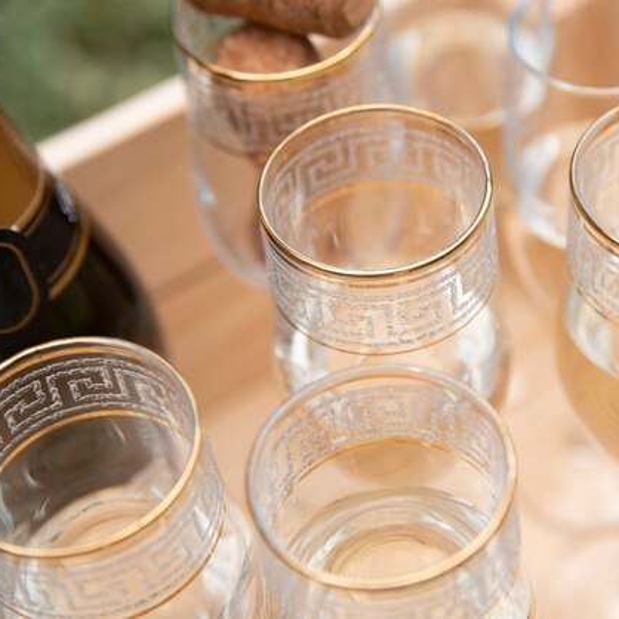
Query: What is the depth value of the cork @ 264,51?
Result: ~59.8 centimetres
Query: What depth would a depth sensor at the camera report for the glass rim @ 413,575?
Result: ~47.1 centimetres
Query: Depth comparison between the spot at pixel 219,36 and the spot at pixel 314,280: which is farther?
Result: the spot at pixel 219,36
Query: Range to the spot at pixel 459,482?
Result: ~52.9 centimetres
